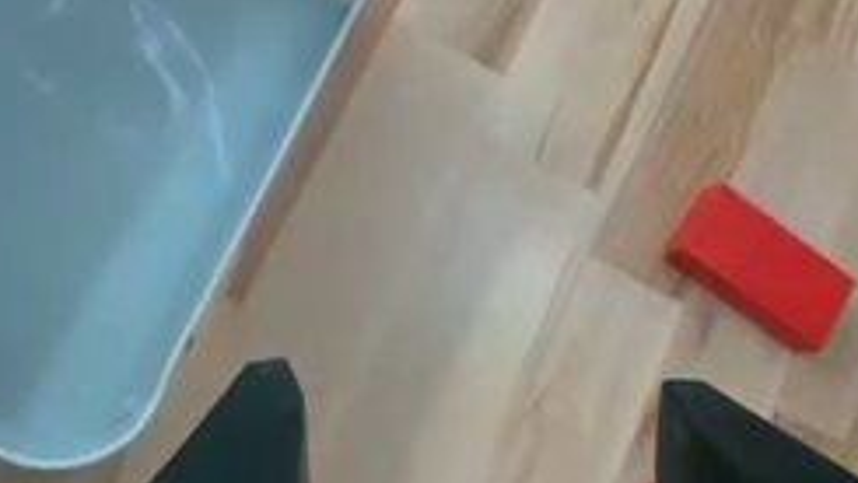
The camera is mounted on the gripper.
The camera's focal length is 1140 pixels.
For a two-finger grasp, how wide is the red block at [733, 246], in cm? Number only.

3

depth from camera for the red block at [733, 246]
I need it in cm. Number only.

39

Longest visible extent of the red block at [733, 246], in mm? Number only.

64

